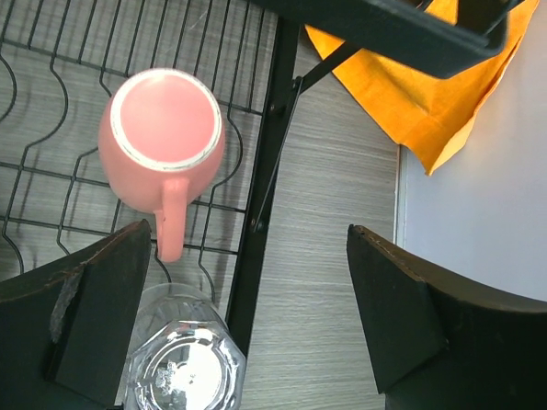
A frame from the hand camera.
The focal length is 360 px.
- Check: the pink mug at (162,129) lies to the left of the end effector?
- yep
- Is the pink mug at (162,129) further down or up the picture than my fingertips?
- up
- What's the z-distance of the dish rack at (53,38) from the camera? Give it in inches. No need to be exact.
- 11 inches
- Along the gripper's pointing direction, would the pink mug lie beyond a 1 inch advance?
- yep
